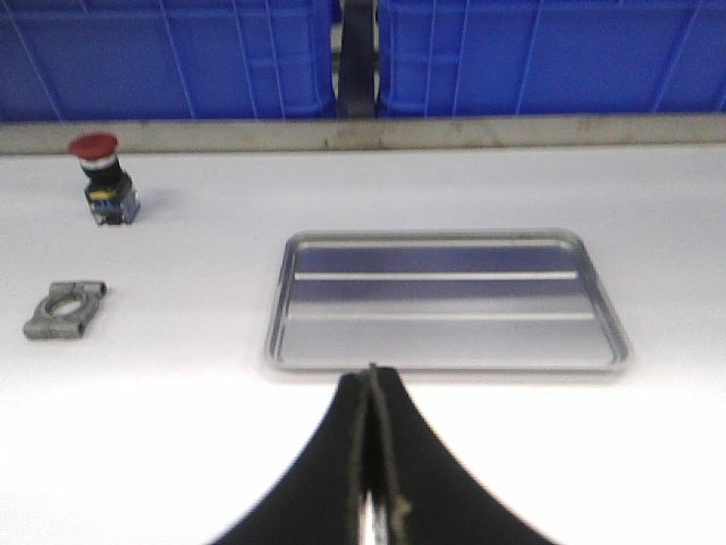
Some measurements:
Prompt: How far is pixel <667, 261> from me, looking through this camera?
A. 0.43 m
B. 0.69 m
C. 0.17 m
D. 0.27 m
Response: A. 0.43 m

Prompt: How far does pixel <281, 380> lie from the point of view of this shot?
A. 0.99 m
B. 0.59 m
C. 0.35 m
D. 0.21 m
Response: C. 0.35 m

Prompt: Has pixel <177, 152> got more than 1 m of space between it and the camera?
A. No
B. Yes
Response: A. No

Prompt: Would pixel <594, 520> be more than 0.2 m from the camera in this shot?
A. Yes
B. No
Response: A. Yes

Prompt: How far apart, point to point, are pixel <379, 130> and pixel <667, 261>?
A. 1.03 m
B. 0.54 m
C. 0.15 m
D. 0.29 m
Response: D. 0.29 m

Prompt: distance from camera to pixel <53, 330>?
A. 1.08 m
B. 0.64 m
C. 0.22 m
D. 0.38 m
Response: D. 0.38 m

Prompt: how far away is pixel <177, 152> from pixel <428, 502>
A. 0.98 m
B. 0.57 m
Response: B. 0.57 m

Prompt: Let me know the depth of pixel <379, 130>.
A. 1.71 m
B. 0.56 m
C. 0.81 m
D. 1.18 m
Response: B. 0.56 m

